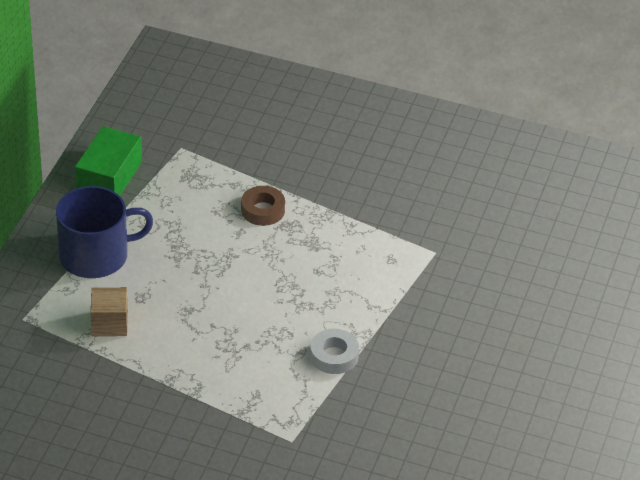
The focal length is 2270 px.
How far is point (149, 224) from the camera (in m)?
3.02
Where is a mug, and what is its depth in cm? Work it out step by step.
Location: (95, 231)
Edge pixels: (72, 273), (116, 194)
Apparent size = sqrt((116 - 72)^2 + (273 - 194)^2) = 90 px
Physical size ≈ 12.1 cm
Depth = focal length * physical size / apparent size = 2270 * 12.1 / 90 = 305.2 cm
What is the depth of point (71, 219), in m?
3.04
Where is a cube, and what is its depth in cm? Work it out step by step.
Location: (109, 311)
Edge pixels: (109, 287), (109, 335)
Apparent size = 335 - 287 = 48 px
Physical size ≈ 6.2 cm
Depth = focal length * physical size / apparent size = 2270 * 6.2 / 48 = 293.2 cm
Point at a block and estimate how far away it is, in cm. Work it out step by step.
Location: (109, 160)
Edge pixels: (87, 148), (131, 177)
Apparent size = sqrt((131 - 87)^2 + (177 - 148)^2) = 53 px
Physical size ≈ 7.4 cm
Depth = focal length * physical size / apparent size = 2270 * 7.4 / 53 = 316.9 cm
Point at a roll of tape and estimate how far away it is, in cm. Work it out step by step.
Location: (263, 197)
Edge pixels: (241, 205), (284, 205)
Apparent size = 284 - 241 = 43 px
Physical size ≈ 5.9 cm
Depth = focal length * physical size / apparent size = 2270 * 5.9 / 43 = 311.5 cm
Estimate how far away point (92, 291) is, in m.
2.93
